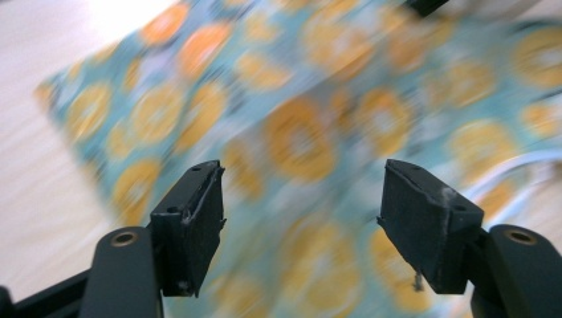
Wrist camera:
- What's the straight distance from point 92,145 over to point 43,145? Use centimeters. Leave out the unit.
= 4.3
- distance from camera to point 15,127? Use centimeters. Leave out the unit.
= 23.8
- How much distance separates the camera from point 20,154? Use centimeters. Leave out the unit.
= 22.6
